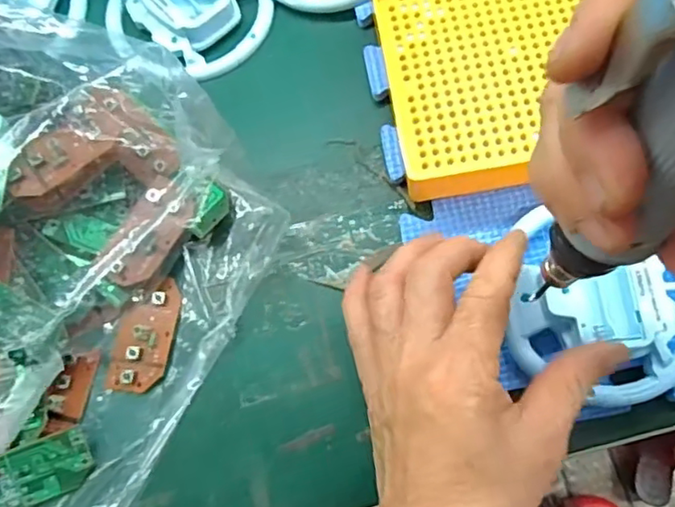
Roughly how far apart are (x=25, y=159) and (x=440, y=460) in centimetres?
24.8

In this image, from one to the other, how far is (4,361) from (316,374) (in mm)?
147

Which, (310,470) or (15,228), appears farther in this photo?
(15,228)

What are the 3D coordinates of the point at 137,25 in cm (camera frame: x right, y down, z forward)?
(-12.5, -14.4, 39.1)

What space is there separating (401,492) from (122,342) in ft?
0.560

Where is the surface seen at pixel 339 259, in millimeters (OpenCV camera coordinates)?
(2, 3, 334)

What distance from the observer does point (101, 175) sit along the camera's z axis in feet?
1.095

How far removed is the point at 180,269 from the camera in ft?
1.112

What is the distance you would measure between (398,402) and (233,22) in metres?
0.267

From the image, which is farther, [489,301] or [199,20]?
[199,20]

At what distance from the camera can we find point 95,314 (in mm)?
333

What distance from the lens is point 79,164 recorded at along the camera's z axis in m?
0.317

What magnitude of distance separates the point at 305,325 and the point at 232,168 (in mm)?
90

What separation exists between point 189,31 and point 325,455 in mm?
259

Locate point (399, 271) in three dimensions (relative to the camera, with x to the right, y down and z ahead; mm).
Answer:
(28, 8, 266)

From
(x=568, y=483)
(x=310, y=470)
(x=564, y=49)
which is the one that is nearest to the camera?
(x=564, y=49)

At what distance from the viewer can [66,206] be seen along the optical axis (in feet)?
1.086

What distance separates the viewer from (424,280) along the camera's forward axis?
0.252 meters

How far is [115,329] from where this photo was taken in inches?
13.13

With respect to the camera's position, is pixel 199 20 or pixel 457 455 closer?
pixel 457 455

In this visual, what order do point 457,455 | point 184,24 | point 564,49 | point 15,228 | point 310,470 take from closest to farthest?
1. point 564,49
2. point 457,455
3. point 310,470
4. point 15,228
5. point 184,24

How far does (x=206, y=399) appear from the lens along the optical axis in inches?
12.55

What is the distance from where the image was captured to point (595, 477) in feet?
3.315
